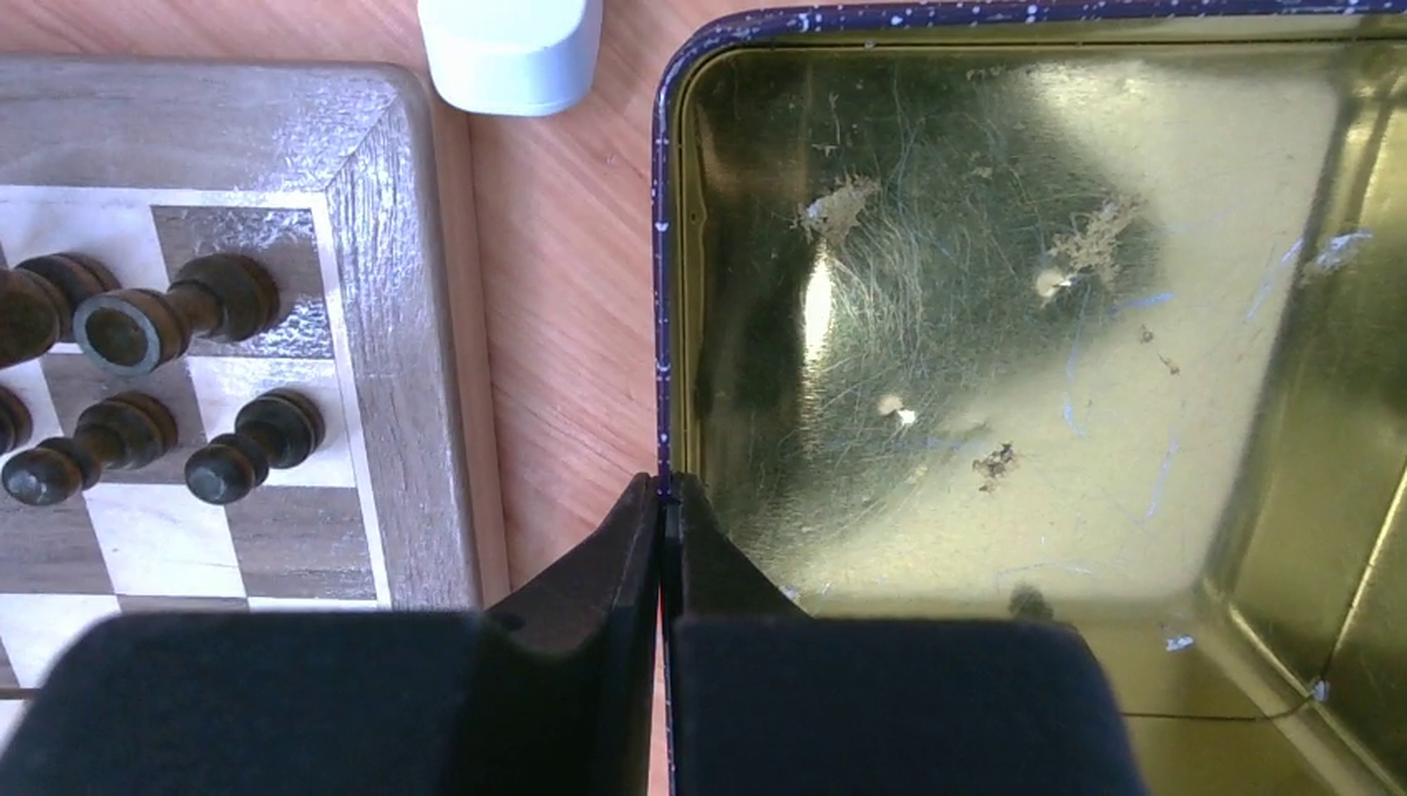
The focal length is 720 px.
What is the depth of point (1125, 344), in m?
0.164
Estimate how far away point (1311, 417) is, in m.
0.168
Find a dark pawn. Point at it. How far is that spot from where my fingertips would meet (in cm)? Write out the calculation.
Where the fingertips would meet: at (668, 487), depth ≈ 14.9 cm
Dark pawn: at (281, 430), depth ≈ 14.0 cm
Ahead = object depth - fingertip depth = 14.0 - 14.9 = -0.9 cm
Right of the fingertips ≈ -7.6 cm
Down from the fingertips ≈ -1.2 cm
Total distance = √(ahead² + right² + down²) = √((-0.9)² + (-7.6)² + (-1.2)²) = 7.7 cm
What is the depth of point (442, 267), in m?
0.140
